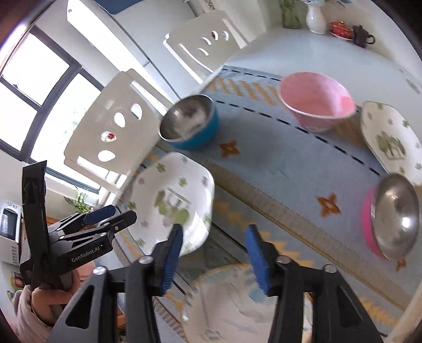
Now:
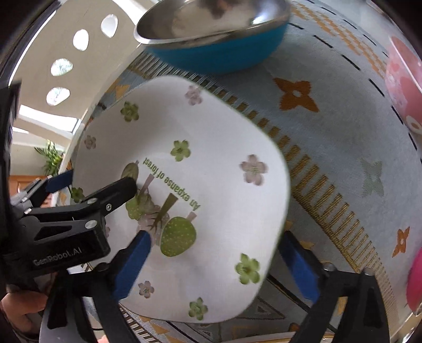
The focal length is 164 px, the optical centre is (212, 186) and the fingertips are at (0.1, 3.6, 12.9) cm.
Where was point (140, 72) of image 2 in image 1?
[162, 149]
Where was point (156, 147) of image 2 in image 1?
[172, 183]
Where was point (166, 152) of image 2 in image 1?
[177, 184]
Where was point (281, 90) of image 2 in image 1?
[222, 149]
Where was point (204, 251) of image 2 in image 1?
[191, 220]
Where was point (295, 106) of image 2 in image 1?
[228, 155]
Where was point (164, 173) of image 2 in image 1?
[176, 192]
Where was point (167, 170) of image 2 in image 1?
[178, 191]
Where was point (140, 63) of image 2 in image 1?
[162, 144]
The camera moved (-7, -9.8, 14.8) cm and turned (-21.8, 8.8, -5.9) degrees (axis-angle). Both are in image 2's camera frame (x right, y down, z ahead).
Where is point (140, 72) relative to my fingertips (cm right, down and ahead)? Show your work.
Match in image 1: (162, 149)
Lens distortion: too large to triangulate
Depth ≈ 15.4 cm
Right of the camera ≈ -9.2 cm
Down from the camera ≈ -14.3 cm
Offset = (right, down, depth) − fingertips = (-9.2, -14.3, 15.4) − (0.1, 3.6, 12.9) = (-9.3, -17.9, 2.5) cm
Would closing now pinch that exact spot? no
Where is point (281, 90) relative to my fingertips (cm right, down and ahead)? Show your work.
Match in image 1: (222, 149)
Lens distortion: too large to triangulate
Depth ≈ 11.3 cm
Right of the camera ≈ 5.8 cm
Down from the camera ≈ -8.2 cm
Offset = (right, down, depth) − fingertips = (5.8, -8.2, 11.3) − (0.1, 3.6, 12.9) = (5.7, -11.8, -1.6) cm
Would closing now pinch that exact spot? no
